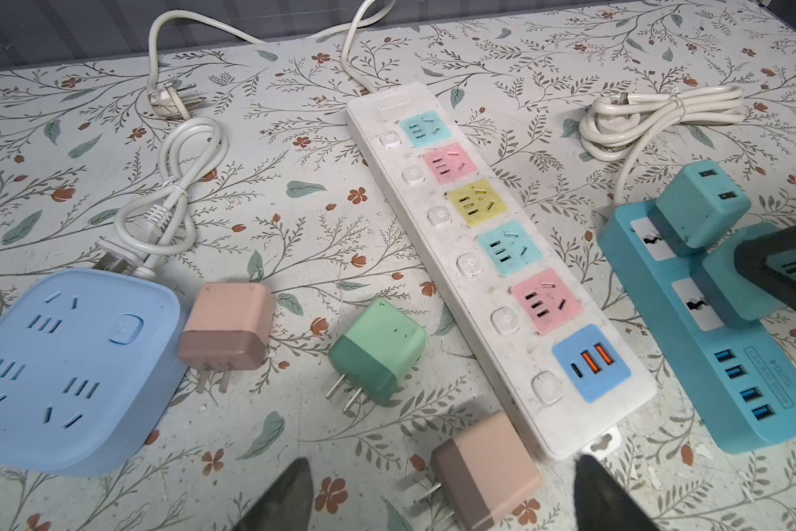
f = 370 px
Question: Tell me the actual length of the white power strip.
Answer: Roughly 30.9 centimeters.

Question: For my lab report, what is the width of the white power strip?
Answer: About 8.0 centimeters, judging by the image.

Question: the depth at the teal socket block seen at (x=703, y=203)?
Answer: Estimated at 22.4 centimeters.

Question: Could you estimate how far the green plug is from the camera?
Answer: Around 21.1 centimeters.

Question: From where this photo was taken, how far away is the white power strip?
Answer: About 20.6 centimeters from the camera.

